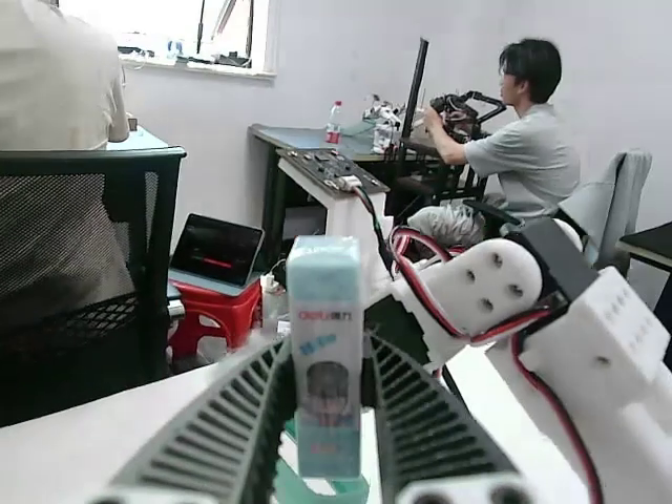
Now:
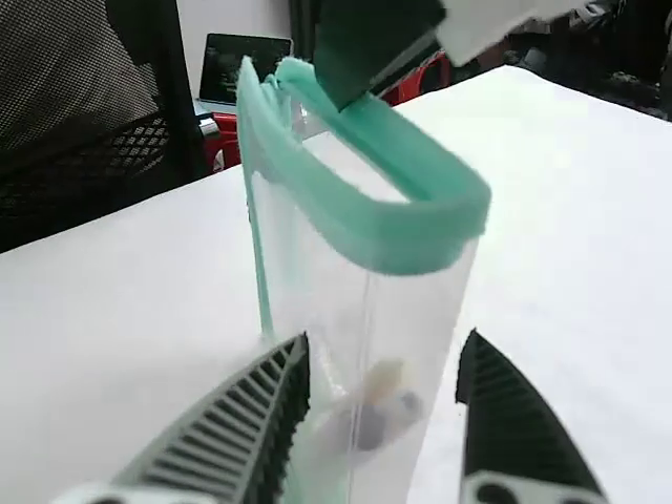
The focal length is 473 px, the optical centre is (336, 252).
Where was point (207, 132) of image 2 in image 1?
[174, 314]
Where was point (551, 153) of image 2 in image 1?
[467, 388]
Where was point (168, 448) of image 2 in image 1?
on the gripper
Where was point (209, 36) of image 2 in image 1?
[190, 215]
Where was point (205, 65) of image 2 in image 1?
[181, 239]
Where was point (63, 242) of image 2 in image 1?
[25, 426]
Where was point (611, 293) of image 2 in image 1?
out of view
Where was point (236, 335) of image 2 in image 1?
out of view
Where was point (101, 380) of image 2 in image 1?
out of view
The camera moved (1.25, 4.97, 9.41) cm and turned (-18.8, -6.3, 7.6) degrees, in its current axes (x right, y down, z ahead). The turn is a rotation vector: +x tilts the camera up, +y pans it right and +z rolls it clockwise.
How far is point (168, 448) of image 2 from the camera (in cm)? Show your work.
Same point in image 1: it moves with the camera, so can't triangulate
Depth by eye ≈ 8.7 cm
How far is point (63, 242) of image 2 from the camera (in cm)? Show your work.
Same point in image 1: (25, 426)
Lens distortion: small
With the camera's turn undone = (25, 426) rotated by (18.8, 6.3, -7.6) degrees = (126, 290)
Parallax in x = 126 - 63 = 63 px
Pixels from centre = 126 - 336 = -210 px
Depth = (focal length · move right - pixels from centre · move ahead) / parallax = (473 · 1.25 - (-210) · 9.41) / 63 = (591.25 - (-1976.1)) / 63 = 2567.35 / 63 = 40.8 cm
